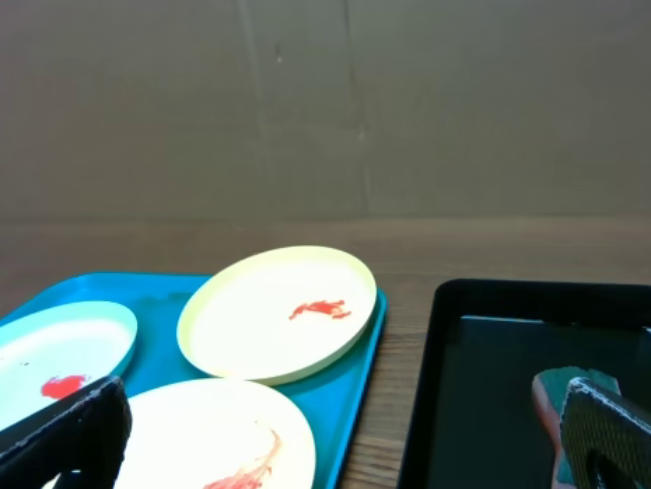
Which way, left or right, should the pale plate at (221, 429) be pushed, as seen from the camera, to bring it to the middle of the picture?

right

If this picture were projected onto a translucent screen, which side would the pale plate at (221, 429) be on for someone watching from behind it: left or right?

right

